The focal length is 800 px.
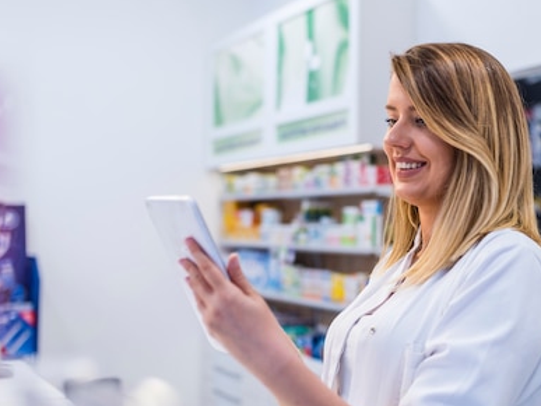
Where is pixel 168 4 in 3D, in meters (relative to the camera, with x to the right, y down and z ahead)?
(-0.81, -1.58, 6.44)

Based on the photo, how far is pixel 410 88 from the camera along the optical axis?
1277 mm

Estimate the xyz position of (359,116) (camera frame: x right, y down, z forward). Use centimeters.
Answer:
(52, -50, 462)

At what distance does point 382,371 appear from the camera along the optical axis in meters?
1.25

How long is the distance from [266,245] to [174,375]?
1.45m

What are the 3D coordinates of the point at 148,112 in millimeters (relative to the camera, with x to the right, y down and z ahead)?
(-967, -720, 6444)

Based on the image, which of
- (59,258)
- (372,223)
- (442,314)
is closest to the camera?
(442,314)

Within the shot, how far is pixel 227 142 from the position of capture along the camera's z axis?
246 inches

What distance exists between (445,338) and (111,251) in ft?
17.5

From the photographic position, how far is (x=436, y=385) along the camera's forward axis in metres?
1.10

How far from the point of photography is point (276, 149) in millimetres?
5537

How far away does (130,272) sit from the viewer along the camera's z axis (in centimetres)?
633

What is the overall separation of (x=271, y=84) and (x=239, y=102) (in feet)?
1.76

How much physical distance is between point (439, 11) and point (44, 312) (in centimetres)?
358

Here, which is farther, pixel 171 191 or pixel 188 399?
pixel 171 191

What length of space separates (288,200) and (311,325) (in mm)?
1009

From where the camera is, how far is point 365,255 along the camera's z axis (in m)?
5.37

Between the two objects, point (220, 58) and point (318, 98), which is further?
point (220, 58)

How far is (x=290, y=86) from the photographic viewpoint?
5.41 metres

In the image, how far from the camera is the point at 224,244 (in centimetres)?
660

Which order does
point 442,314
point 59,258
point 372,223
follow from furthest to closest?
1. point 59,258
2. point 372,223
3. point 442,314

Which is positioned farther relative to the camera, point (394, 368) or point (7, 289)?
point (7, 289)

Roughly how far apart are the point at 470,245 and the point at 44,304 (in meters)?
5.25
